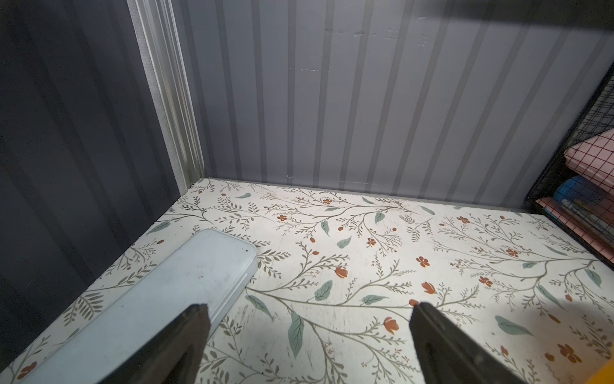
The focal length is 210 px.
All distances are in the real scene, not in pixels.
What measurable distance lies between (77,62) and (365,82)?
1.254 feet

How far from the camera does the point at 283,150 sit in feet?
1.434

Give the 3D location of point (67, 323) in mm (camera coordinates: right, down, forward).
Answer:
(-231, 119, 208)

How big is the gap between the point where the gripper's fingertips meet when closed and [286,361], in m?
0.134

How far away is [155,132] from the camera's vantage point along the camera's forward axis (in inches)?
14.81

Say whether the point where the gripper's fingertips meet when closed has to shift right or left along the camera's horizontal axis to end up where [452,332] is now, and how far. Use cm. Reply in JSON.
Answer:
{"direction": "right", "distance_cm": 5.1}

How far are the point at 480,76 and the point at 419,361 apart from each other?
0.412 metres

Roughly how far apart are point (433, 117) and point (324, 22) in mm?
234

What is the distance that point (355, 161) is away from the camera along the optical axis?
43.1 centimetres

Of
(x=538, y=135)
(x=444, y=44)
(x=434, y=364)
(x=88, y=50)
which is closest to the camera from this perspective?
(x=434, y=364)

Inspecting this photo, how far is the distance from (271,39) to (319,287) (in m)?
0.354

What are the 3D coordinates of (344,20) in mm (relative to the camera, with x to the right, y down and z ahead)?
(58, -241, 322)

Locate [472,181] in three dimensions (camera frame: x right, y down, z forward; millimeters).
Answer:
(332, -20, 430)

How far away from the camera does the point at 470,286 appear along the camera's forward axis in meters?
0.264

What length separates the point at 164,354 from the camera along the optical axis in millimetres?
68

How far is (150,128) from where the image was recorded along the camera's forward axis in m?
0.363

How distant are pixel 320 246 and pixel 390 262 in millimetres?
96

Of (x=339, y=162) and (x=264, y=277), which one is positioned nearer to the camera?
(x=264, y=277)

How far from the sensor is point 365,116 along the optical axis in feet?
1.269

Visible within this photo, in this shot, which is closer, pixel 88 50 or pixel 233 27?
pixel 88 50

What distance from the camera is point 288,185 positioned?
1.553ft

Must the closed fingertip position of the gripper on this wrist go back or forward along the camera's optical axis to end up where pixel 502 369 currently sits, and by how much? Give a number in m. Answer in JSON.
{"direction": "back", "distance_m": 0.035}

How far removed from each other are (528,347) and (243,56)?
506 millimetres

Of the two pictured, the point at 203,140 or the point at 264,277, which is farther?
the point at 203,140

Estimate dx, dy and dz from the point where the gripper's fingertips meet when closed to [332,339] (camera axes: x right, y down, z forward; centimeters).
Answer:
(2.6, 8.3, 11.3)

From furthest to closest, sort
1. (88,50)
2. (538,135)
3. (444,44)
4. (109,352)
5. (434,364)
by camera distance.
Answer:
(538,135) > (444,44) > (88,50) > (109,352) > (434,364)

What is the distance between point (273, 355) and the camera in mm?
195
